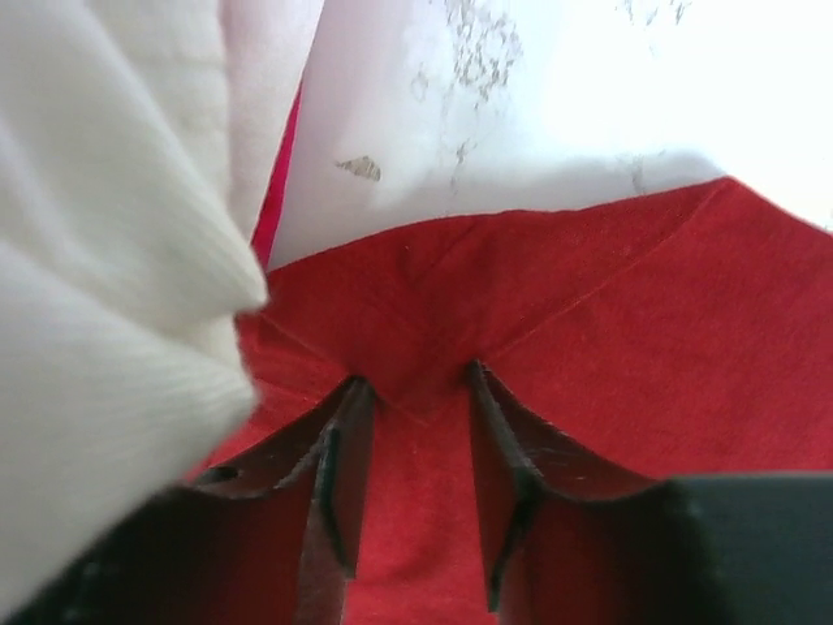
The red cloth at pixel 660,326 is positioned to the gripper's right.
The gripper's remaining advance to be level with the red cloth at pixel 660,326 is 14 millimetres.
